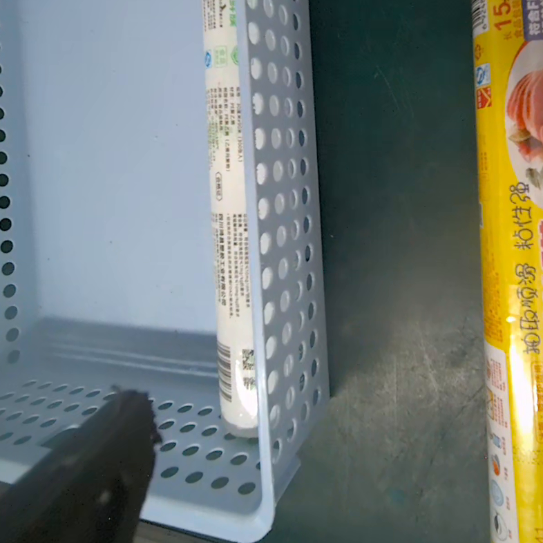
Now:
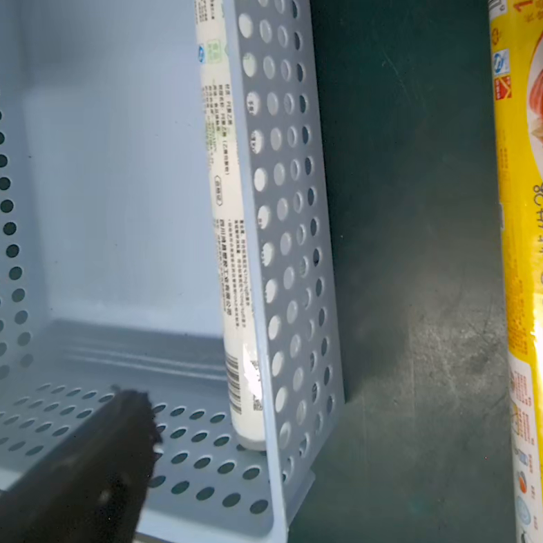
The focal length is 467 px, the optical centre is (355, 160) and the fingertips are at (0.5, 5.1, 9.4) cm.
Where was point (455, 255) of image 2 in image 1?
[437, 254]
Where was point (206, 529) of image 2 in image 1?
[195, 508]
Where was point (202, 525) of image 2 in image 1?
[191, 505]
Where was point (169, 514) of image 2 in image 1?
[158, 496]
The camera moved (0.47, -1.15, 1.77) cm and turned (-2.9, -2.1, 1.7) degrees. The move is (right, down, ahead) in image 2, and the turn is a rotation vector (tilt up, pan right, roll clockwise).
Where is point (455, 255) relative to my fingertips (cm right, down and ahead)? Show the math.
In image 1: (437, 254)
Lens distortion: small
Corrected for the turn = (437, 254) rotated by (2.9, 2.1, -1.7) degrees = (456, 228)
Disparity in y = 228 - 255 = -27 px
Pixels from centre = 228 - 160 = 68 px
Depth = (focal length · move down - pixels from centre · move ahead) / disparity = (467 · (-1.15) - 68 · 1.77) / (-27) = (-537.05 - 120.36) / (-27) = -657.41 / (-27) = 24.3 cm
Right of the camera ≈ 5.2 cm
Down from the camera ≈ 4.6 cm
Offset = (right, down, depth) - fingertips = (5.2, 4.6, 24.3) - (0.5, 5.1, 9.4) = (4.7, -0.5, 14.9) cm
Between the fingers? no
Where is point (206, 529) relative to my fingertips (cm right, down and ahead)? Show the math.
In image 1: (195, 508)
Lens distortion: small
Corrected for the turn = (195, 508) rotated by (2.9, 2.1, -1.7) degrees = (229, 473)
Disparity in y = 473 - 529 = -56 px
Pixels from centre = 473 - 160 = 313 px
Depth = (focal length · move down - pixels from centre · move ahead) / disparity = (467 · (-1.15) - 313 · 1.77) / (-56) = (-537.05 - 554.01) / (-56) = -1091.06 / (-56) = 19.5 cm
Right of the camera ≈ -6.3 cm
Down from the camera ≈ 14.4 cm
Offset = (right, down, depth) - fingertips = (-6.3, 14.4, 19.5) - (0.5, 5.1, 9.4) = (-6.8, 9.3, 10.1) cm
Between the fingers? no
